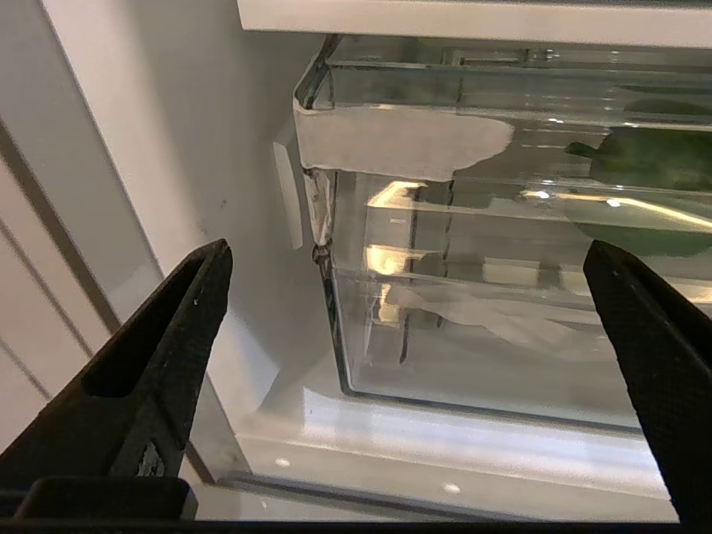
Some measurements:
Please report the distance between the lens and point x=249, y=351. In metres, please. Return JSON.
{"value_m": 0.262}
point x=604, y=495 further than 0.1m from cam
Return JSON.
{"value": true}
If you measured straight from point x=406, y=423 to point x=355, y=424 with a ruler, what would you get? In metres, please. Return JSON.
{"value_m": 0.028}
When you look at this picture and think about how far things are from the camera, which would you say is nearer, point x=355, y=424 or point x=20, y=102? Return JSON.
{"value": "point x=20, y=102"}
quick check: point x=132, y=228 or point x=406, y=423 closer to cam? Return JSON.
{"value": "point x=132, y=228"}
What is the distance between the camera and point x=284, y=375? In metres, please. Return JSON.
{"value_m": 0.268}
